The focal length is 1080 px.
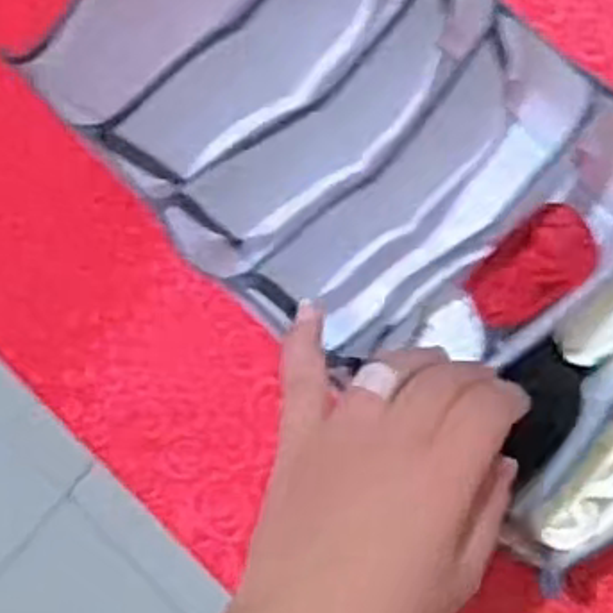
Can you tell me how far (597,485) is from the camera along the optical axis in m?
0.50

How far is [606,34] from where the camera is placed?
0.57 metres

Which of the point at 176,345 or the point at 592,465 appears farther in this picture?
the point at 176,345

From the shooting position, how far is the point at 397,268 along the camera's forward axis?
574 mm

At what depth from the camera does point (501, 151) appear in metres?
0.57

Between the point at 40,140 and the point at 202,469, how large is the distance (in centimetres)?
20.2

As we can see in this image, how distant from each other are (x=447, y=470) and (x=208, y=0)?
0.28 metres

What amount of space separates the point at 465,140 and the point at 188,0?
0.15 meters

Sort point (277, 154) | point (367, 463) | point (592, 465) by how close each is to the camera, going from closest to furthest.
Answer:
point (367, 463)
point (592, 465)
point (277, 154)

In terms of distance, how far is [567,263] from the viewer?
0.51 m

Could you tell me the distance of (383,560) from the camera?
37.4 cm

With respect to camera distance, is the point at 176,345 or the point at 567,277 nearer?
the point at 567,277

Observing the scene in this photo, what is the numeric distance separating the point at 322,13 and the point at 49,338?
23.5cm

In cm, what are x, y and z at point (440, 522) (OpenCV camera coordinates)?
(4.7, 7.6, 37.5)

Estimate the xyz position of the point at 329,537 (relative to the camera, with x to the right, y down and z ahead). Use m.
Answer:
(0.009, 0.081, 0.380)

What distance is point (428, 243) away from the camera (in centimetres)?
57.5

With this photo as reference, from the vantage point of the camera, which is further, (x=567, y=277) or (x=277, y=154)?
(x=277, y=154)

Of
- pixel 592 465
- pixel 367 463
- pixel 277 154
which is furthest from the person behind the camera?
pixel 277 154

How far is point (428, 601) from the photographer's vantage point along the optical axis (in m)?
0.38

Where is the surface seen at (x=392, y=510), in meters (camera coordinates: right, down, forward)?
(0.030, 0.072, 0.377)

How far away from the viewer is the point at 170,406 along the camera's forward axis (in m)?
0.61

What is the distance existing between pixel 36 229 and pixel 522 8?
0.29 m

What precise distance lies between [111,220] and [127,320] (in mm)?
56
